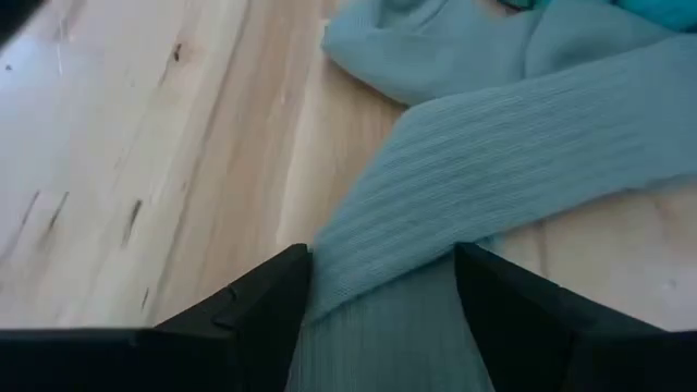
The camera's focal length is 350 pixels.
Prompt: For this image, is the camera closer to the spot at pixel (206, 32) or not, when compared with the ribbed strip at (382, 271)? Yes or no?
Response: no

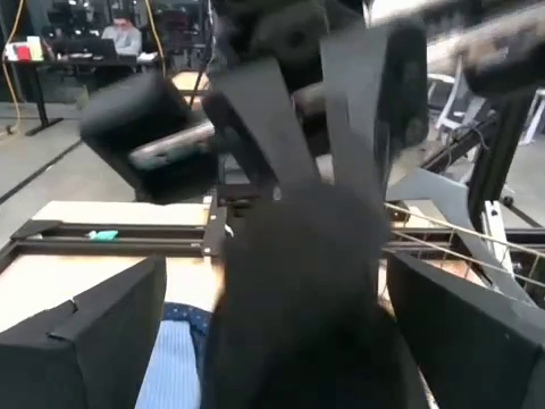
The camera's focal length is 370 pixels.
Prompt: For this image, is the camera closer to the spot at pixel (166, 384) or not, when compared with the spot at pixel (87, 80)? Yes or no?
Response: yes

